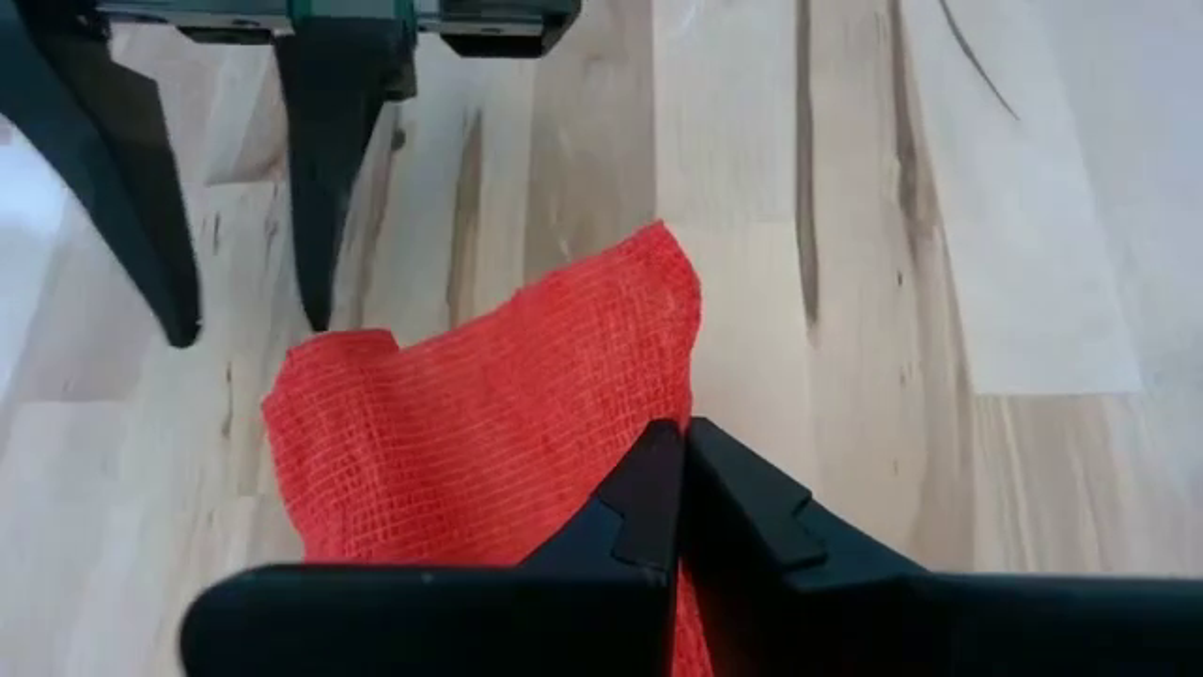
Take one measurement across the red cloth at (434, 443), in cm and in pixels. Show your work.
Physical span ~ 10.2 cm
Endpoints: (282, 495), (689, 358)
Span in pixels = sqrt((689 - 282)**2 + (495 - 358)**2) = 429 px
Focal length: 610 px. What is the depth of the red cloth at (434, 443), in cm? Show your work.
Distance from the camera = focal length * physical span / span in pixels = 610 * 10.2 / 429 = 14.5 cm
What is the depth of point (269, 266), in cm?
22.2
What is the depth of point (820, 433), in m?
0.173
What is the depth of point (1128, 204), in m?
0.179
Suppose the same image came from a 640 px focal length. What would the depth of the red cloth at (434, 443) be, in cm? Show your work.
Distance from the camera = focal length * physical span / span in pixels = 640 * 10.2 / 429 = 15.2 cm
